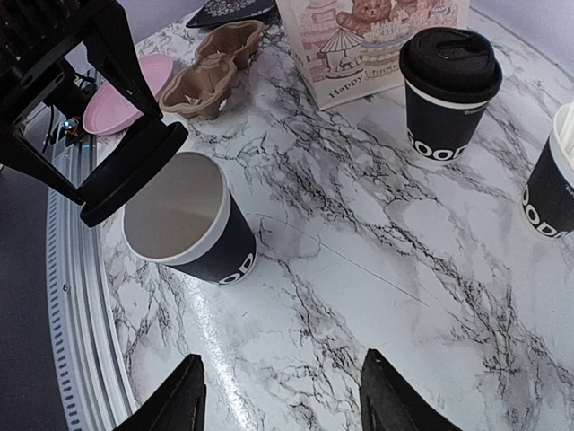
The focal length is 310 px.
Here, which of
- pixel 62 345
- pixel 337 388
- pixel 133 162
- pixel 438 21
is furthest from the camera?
pixel 62 345

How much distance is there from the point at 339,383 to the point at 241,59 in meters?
0.424

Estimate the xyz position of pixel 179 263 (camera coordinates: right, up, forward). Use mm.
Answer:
(-66, -33, 195)

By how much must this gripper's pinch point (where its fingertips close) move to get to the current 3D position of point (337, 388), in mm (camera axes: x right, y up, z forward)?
(46, -90, 127)

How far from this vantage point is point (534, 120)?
0.278 meters

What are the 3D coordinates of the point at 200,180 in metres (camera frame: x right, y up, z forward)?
(-0.055, 0.022, 0.208)

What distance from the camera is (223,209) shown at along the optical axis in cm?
19.6

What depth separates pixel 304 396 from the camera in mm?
224

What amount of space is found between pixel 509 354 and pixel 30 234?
0.673 metres

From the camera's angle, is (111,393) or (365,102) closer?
(111,393)

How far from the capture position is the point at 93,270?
34.1cm

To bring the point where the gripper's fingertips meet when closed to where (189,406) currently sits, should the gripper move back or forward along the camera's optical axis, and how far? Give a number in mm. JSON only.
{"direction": "back", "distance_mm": 18}

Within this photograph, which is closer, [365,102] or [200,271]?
[200,271]

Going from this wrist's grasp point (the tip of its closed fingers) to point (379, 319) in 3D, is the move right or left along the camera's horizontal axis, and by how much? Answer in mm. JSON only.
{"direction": "right", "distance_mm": 82}

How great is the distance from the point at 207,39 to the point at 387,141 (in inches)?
13.18

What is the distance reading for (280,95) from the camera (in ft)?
1.279

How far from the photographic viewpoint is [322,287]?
0.264m

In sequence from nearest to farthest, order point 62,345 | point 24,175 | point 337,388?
1. point 337,388
2. point 62,345
3. point 24,175

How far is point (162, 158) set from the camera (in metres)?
0.152

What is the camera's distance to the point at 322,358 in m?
0.236

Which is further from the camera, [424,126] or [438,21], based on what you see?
[438,21]

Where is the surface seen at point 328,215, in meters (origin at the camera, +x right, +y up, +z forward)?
(0.047, -0.003, 0.293)

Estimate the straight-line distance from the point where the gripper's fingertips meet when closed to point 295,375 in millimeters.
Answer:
164

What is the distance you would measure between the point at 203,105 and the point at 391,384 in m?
0.355

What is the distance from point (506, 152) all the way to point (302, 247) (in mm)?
248

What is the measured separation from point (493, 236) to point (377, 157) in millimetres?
144

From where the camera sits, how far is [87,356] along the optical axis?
28.8 cm
